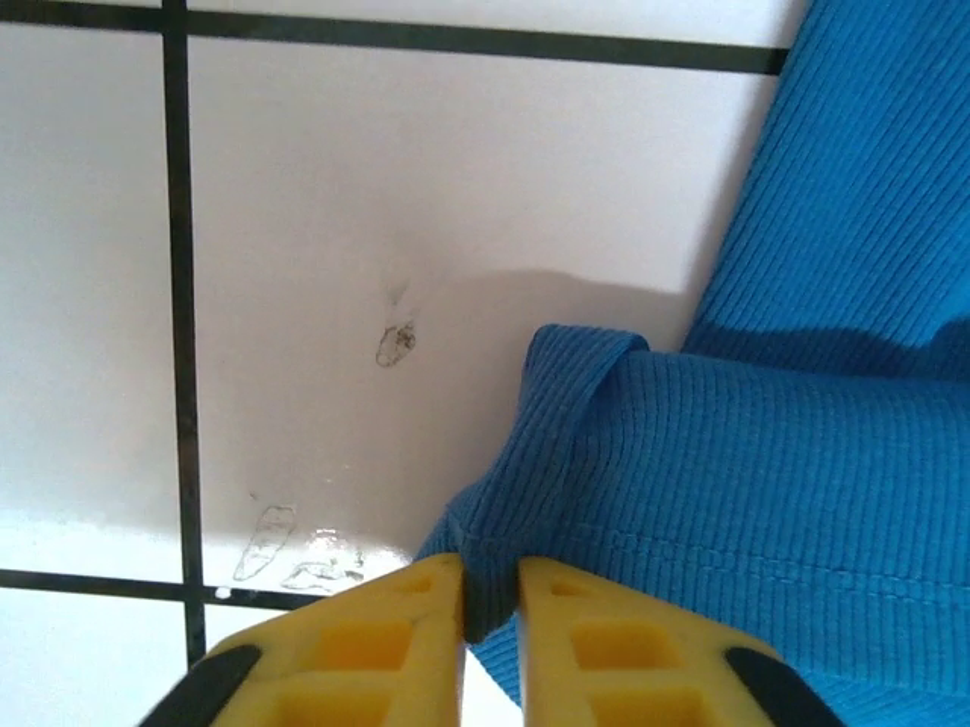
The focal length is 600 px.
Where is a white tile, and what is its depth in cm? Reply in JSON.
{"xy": [88, 492], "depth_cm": 11.0}
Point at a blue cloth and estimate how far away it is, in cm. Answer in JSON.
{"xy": [766, 477], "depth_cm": 8.9}
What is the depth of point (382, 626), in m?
0.071
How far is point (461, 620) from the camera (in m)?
0.077
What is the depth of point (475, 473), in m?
0.107
